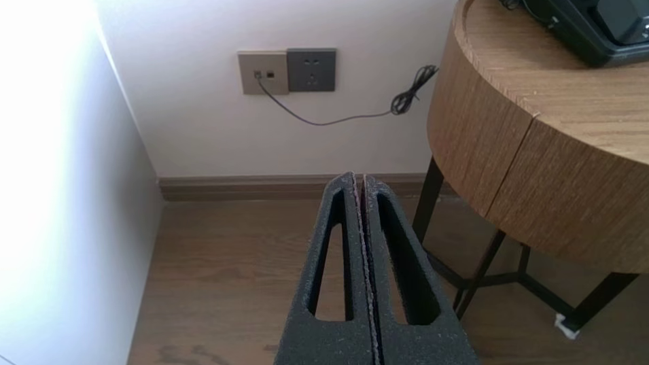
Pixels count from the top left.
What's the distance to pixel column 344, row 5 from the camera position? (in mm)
Approx. 716 mm
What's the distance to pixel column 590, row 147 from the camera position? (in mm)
Approx. 371 mm
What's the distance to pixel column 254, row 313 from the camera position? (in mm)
Approx. 867 mm
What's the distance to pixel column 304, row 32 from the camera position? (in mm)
Approx. 752 mm
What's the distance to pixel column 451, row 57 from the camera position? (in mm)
Approx. 485 mm
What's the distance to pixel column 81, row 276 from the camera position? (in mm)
Approx. 662 mm
